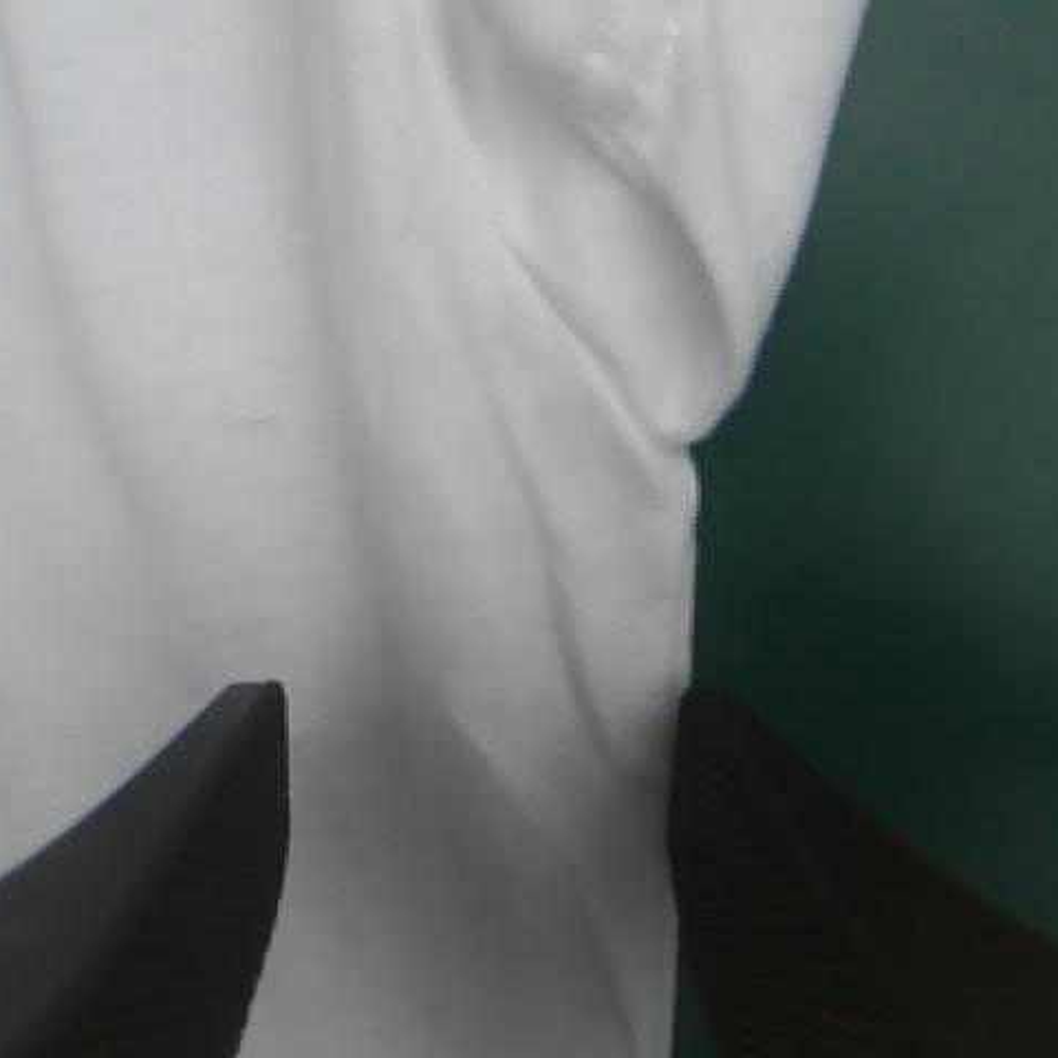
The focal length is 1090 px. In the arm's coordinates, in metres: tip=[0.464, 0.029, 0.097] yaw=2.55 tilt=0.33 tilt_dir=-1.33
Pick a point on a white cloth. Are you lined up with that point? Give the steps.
White cloth: pixel (221, 340)
Where the gripper would land: (501, 728)
Error right in the image: about -0.037 m
Error up in the image: about 0.046 m
Image right, in the arm's axes = (cos(yaw), sin(yaw)) = (cos(2.55), sin(2.55)) = (-0.830, 0.558)
Image up, in the arm's axes = (-sin(yaw), cos(yaw)) = (-0.558, -0.830)
Move = error right * image right + error up * image up = -0.037 * (-0.830, 0.558) + 0.046 * (-0.558, -0.830) = (0.005, -0.059) m
Target = tip + move = (0.464, 0.029) + (0.005, -0.059) = (0.469, -0.030) m
Length of the move = sqrt(0.005^2 + (-0.059)^2) = 0.059 m
Lined up (within 0.02 m)? 0.059 >= 0.02, so no
